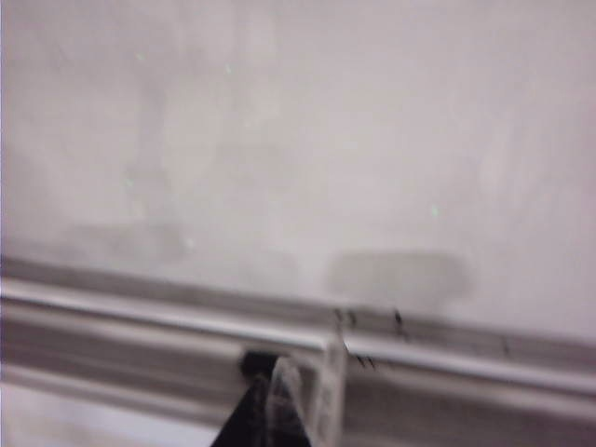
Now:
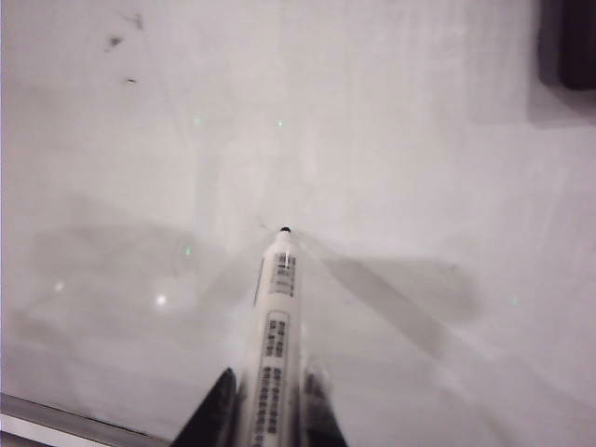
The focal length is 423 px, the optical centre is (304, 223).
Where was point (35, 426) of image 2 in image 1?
out of view
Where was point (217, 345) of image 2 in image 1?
[51, 168]
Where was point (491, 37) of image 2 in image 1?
out of view
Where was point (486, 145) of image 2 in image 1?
out of view
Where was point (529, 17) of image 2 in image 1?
out of view
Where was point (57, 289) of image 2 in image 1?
out of view
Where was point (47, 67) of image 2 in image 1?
out of view
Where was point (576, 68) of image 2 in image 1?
out of view
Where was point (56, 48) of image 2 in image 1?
out of view
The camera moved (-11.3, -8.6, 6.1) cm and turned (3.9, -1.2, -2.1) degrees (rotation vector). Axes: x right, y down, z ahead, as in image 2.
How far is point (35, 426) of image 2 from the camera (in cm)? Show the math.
Match in image 1: out of view, so can't triangulate
Depth by eye ≈ 29.0 cm
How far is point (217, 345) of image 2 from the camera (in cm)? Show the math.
Match in image 1: (51, 168)
Lens distortion: small
Corrected for the turn = (51, 168) rotated by (-3.9, 1.2, 2.1) degrees = (66, 189)
Parallax in y = 189 - 345 = -156 px
Pixels from centre = 189 - 223 = -34 px
Depth = (focal length × move down - pixels from centre × move ahead) / parallax = (423 × (-8.6) - (-34) × 6.1) / (-156) = (-3637.8 - (-207.4)) / (-156) = -3430.4 / (-156) = 22.0 cm
